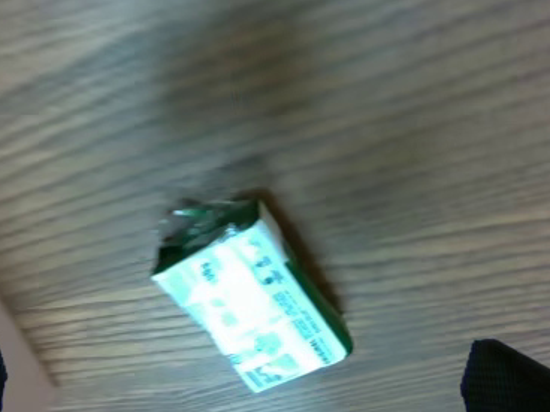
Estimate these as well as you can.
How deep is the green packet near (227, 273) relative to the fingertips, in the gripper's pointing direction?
105 mm

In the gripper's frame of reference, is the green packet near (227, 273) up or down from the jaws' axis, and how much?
Down by 49 mm

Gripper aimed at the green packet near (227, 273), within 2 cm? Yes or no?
No

